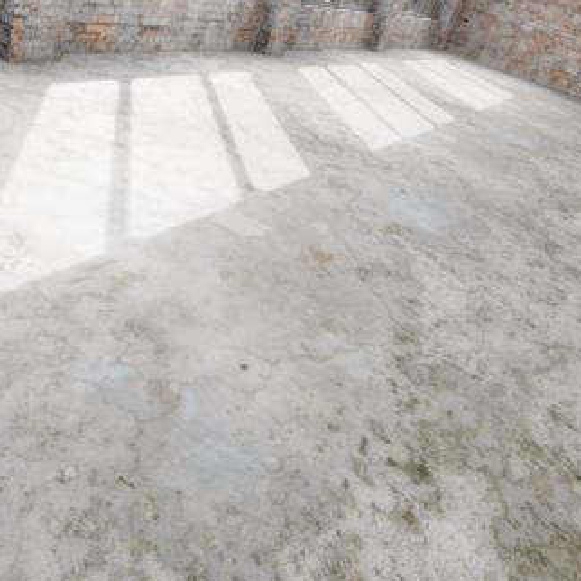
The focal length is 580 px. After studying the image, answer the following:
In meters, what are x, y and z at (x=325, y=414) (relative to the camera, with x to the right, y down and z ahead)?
(0.12, 0.49, 2.42)

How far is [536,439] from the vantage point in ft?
9.12

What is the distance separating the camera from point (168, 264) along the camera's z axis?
292cm

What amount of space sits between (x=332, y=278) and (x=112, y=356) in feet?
4.93

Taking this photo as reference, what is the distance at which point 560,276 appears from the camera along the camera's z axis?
178 inches

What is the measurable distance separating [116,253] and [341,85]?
242 inches

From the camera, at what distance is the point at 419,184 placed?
5337mm

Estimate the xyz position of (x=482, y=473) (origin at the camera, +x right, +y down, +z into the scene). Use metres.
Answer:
(0.72, 0.70, 2.47)

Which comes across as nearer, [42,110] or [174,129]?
[42,110]

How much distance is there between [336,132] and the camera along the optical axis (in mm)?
5985

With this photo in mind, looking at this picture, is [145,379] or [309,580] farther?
[145,379]

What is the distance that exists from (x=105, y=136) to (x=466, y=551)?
338 centimetres

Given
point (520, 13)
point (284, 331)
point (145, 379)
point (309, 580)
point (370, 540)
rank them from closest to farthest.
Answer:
point (309, 580) → point (370, 540) → point (145, 379) → point (284, 331) → point (520, 13)

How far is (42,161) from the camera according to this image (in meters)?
3.39

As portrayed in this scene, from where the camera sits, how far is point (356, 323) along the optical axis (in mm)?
3060

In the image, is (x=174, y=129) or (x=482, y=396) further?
(x=174, y=129)

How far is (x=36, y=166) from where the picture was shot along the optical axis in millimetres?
3308

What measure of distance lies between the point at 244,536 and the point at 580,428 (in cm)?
185

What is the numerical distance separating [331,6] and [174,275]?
884 cm

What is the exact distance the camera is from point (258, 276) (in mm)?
3118

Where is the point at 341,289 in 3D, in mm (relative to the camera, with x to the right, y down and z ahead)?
(263, -18, 3303)

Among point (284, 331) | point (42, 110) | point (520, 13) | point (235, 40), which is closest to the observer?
point (284, 331)

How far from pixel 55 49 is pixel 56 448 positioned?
4.56 m
